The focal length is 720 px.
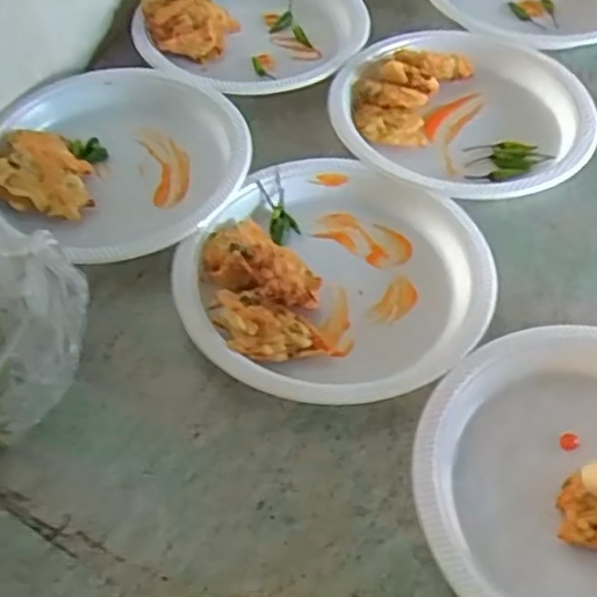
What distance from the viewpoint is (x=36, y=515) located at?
1.305ft

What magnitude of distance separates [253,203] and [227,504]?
23.5 cm

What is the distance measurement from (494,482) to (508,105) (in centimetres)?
36.6

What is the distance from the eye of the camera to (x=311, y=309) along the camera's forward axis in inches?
18.63

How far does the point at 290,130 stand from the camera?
62.9 centimetres

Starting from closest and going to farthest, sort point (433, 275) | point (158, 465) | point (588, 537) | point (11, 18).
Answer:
point (588, 537) < point (158, 465) < point (433, 275) < point (11, 18)

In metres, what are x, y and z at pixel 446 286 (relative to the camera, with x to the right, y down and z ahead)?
(0.101, -0.008, 0.492)

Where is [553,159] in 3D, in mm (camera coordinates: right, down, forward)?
(202, -110, 576)

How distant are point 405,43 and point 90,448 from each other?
1.456 feet

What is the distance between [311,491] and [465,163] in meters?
0.309

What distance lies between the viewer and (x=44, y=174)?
0.536 m

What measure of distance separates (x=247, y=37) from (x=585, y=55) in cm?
31.4

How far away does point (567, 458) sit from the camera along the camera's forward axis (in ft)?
1.377

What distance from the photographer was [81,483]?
0.409 metres

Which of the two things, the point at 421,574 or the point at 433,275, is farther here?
the point at 433,275

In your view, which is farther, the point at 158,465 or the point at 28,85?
the point at 28,85

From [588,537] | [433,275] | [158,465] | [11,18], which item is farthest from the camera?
[11,18]

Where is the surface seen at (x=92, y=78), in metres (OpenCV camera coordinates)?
(-0.179, -0.191, 0.631)

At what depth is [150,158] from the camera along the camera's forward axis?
59.5 cm

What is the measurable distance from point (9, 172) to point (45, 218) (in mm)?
41

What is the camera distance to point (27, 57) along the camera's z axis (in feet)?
2.049

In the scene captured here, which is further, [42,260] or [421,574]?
[42,260]

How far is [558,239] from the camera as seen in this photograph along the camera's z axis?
52.9 cm
